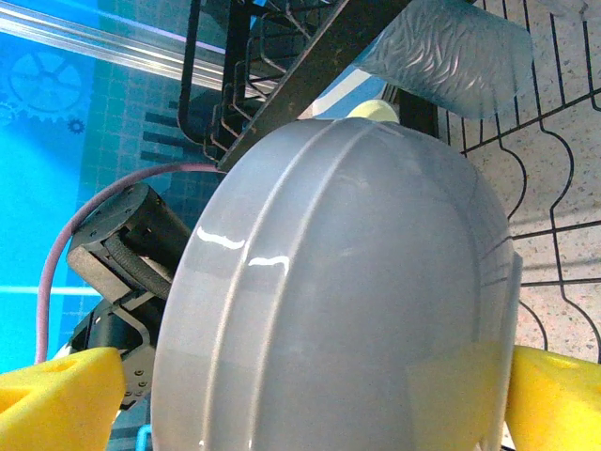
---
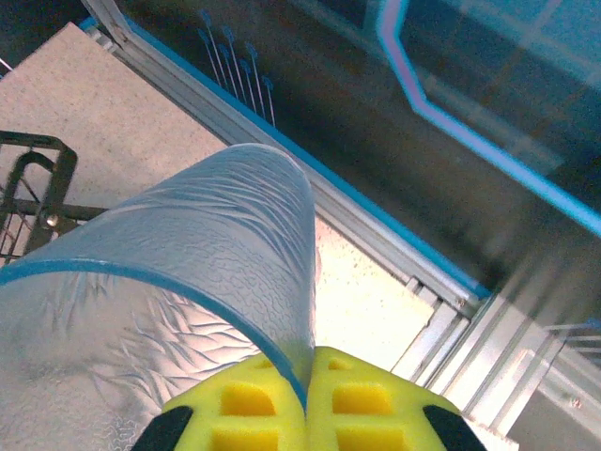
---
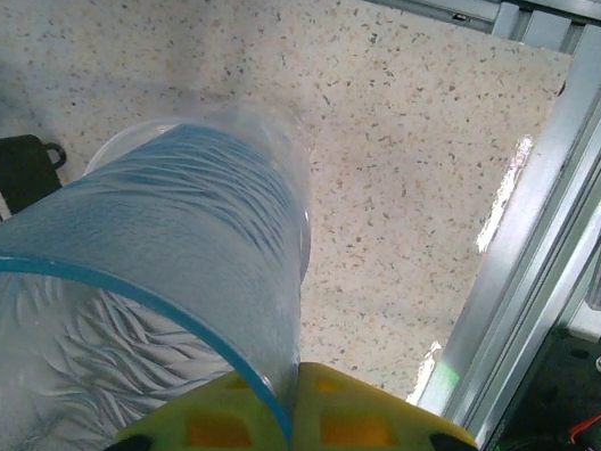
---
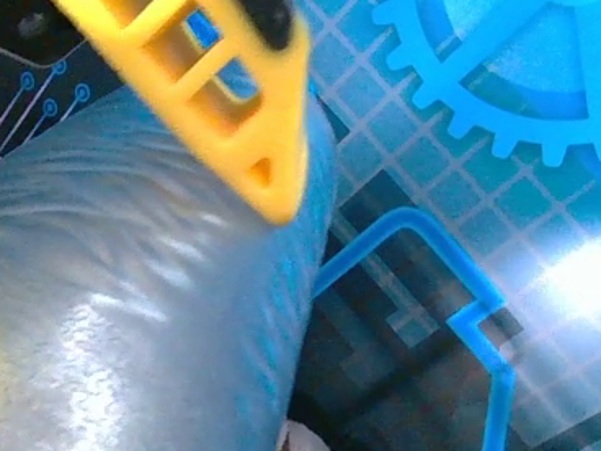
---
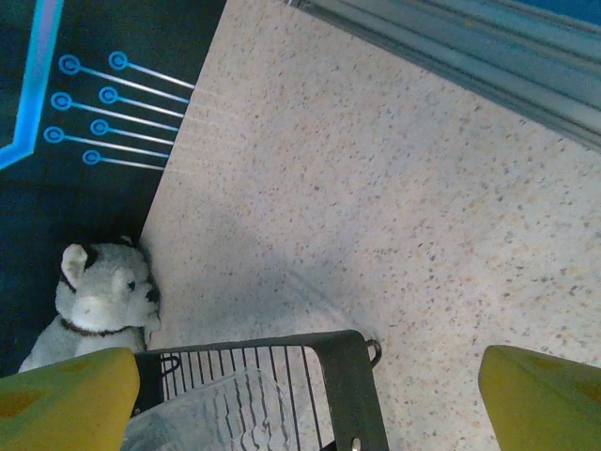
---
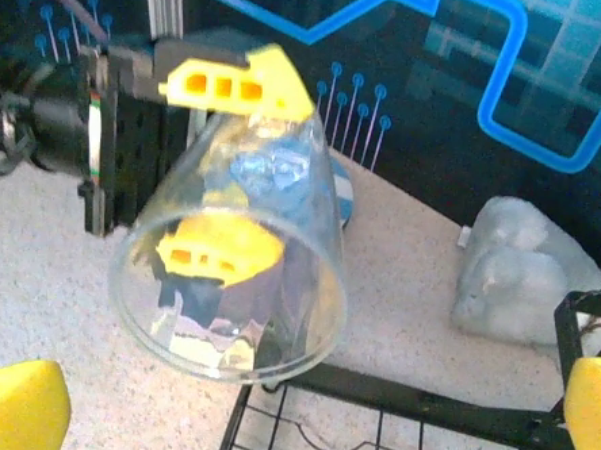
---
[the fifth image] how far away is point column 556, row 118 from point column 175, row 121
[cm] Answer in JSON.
{"result_cm": 38.3}
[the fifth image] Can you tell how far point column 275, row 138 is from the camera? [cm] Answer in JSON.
{"result_cm": 33.4}
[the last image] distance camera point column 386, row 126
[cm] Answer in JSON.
{"result_cm": 70.5}
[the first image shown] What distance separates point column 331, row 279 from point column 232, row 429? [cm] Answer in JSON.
{"result_cm": 3.0}
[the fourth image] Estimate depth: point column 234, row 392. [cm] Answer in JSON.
{"result_cm": 8.8}
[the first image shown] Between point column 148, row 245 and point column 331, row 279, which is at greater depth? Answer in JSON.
{"result": "point column 148, row 245"}
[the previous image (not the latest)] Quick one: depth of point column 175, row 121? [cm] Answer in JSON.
{"result_cm": 43.8}
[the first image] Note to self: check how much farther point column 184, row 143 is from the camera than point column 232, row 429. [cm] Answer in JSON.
{"result_cm": 76.2}
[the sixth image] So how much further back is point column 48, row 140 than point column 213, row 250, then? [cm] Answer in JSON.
{"result_cm": 5.8}
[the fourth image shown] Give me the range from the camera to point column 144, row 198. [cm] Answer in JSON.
{"result_cm": 10.0}
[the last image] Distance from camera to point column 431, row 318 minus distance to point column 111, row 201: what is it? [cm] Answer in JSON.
{"result_cm": 34.5}
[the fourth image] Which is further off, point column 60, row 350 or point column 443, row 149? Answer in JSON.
{"result": "point column 443, row 149"}
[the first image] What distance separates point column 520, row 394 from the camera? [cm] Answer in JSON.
{"result_cm": 8.2}
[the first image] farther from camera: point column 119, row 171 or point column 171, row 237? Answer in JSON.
{"result": "point column 119, row 171"}
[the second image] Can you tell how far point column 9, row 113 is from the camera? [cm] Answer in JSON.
{"result_cm": 54.2}
